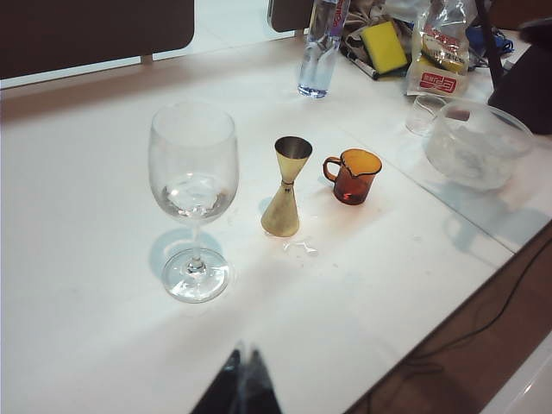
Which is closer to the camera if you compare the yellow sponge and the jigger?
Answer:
The jigger.
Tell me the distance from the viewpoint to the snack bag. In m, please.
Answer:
Approximately 0.787 m.
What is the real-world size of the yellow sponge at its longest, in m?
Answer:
Approximately 0.101 m.
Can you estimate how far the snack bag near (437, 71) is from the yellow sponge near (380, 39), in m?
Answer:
Approximately 0.157 m.
